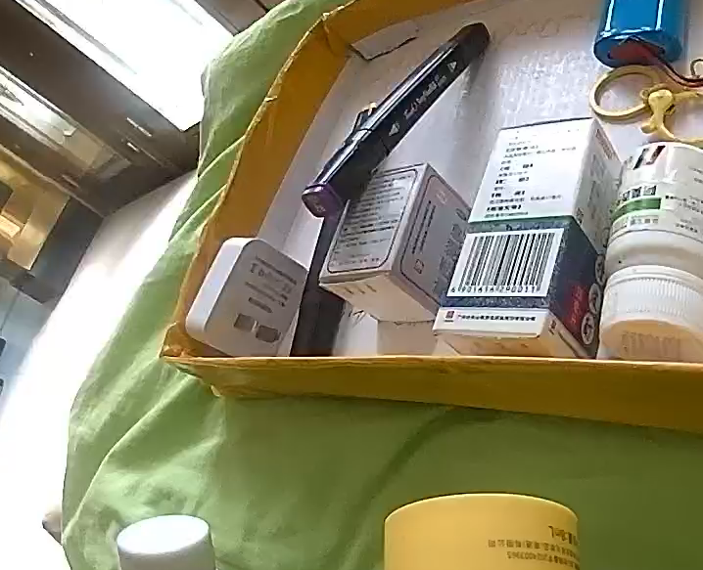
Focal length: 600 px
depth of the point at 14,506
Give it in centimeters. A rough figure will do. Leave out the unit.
190
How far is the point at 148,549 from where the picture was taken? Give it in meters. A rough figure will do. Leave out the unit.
0.15
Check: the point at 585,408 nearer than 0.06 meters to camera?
No
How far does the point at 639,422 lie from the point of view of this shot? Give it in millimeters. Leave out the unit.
131
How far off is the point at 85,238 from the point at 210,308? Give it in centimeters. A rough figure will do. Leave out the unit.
262
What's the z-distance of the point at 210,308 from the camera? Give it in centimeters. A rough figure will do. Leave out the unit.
24
